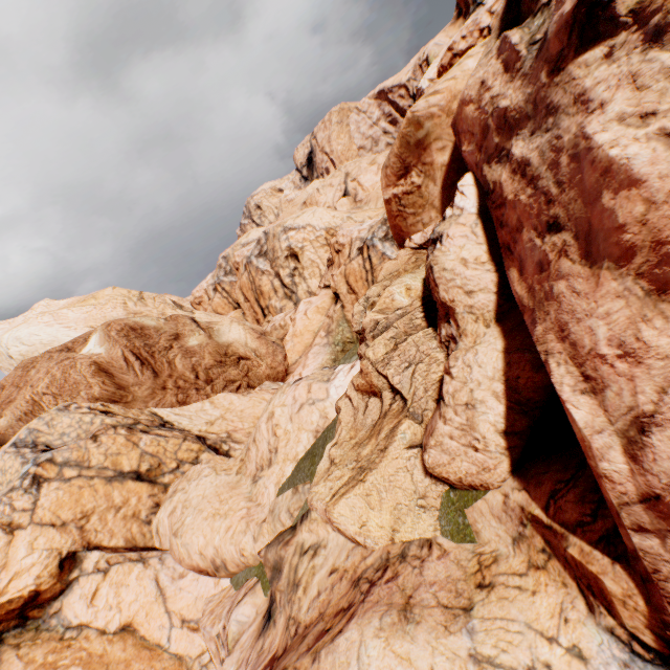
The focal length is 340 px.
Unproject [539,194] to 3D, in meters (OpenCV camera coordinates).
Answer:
(2.52, -1.73, 4.12)

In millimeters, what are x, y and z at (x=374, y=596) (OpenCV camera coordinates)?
(601, 3999, 5129)

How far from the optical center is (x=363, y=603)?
5047 mm

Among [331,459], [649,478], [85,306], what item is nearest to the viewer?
[649,478]

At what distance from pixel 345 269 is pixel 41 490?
23369 mm

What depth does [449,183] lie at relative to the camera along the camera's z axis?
25.5ft

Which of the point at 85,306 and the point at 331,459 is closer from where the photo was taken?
the point at 331,459

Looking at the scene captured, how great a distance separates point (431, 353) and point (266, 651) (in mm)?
7029

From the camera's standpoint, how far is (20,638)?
1145 centimetres

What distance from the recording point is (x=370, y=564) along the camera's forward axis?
6188 mm

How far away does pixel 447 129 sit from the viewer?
24.0ft

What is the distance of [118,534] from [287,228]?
39.4m

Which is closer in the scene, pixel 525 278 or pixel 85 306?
pixel 525 278

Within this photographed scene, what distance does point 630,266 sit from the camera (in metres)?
2.97

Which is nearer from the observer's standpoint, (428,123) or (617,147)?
(617,147)

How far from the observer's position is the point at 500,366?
5.07 meters

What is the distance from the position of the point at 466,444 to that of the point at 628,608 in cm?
238

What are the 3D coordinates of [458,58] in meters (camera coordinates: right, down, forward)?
(18.86, -42.46, 51.38)

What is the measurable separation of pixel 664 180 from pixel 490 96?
12.3ft

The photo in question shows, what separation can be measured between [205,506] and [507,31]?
15.1 meters

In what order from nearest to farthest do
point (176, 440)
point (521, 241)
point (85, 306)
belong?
point (521, 241) → point (176, 440) → point (85, 306)

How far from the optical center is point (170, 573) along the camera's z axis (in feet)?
39.8

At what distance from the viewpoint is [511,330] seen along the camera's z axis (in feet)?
16.8
